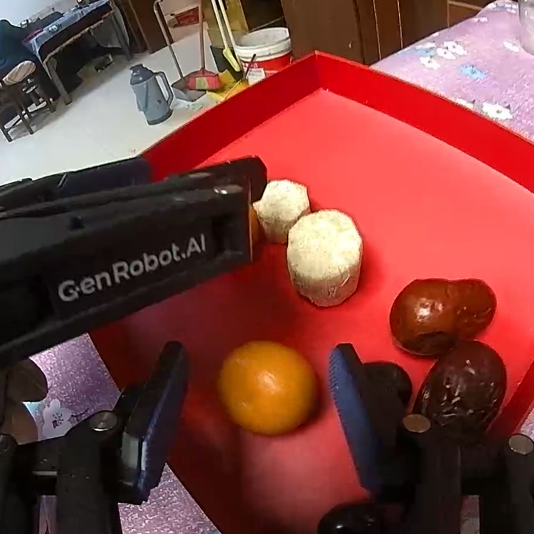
Does nudging the dark round fruit at x=353, y=533 toward the left edge of the picture mean closing in on the orange at x=267, y=381 sideways?
Answer: yes
If the robot collected items in top-down order as shown in the photo, which of the dark round fruit at x=353, y=533 or the orange at x=267, y=381 would be collected earlier?
Answer: the orange
Scanning the photo from top to bottom, do you reach the orange at x=267, y=381 before the dark round fruit at x=353, y=533?
Answer: yes
On a slide of this picture viewed from its printed side, which way from the orange at x=267, y=381 is the dark round fruit at x=353, y=533, right or left?
Answer: right
